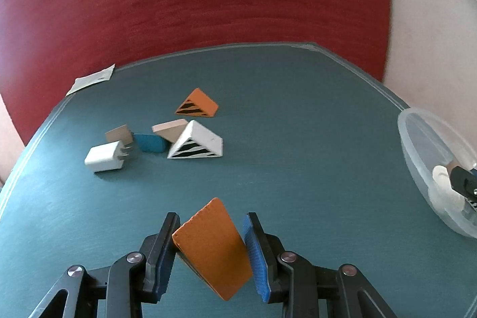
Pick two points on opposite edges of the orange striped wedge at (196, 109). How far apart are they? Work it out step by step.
Physical span ≈ 3.5 cm
Opposite edges: (185, 99), (205, 116)
Span in pixels = sqrt((205 - 185)^2 + (116 - 99)^2) = 26 px
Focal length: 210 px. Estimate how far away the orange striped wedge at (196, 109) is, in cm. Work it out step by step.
Depth = focal length * physical span / span in pixels = 210 * 3.5 / 26 = 28.3 cm
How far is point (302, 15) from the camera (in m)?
0.496
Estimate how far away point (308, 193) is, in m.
0.166
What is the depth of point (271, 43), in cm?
52.4
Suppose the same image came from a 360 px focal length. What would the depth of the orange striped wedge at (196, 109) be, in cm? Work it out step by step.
Depth = focal length * physical span / span in pixels = 360 * 3.5 / 26 = 48.5 cm
